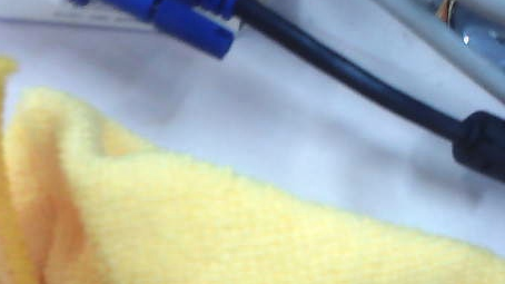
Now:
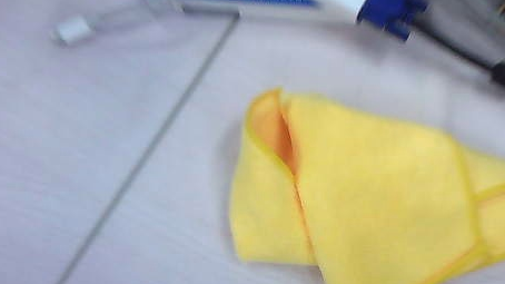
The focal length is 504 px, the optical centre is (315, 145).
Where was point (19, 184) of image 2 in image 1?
out of view
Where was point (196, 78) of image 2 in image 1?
out of view
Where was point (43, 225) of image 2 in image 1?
out of view
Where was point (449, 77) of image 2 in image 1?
[353, 150]
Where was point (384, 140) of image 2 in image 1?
out of view
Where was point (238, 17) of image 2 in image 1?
out of view
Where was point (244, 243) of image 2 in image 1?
out of view
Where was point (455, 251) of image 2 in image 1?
out of view
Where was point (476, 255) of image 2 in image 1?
out of view
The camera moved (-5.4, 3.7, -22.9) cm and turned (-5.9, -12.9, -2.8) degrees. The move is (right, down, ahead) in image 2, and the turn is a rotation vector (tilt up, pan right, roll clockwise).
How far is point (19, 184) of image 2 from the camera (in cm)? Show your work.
In image 1: out of view, so can't triangulate
Depth ~ 32.5 cm
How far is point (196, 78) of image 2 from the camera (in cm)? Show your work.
In image 1: out of view, so can't triangulate
Depth ~ 35.3 cm
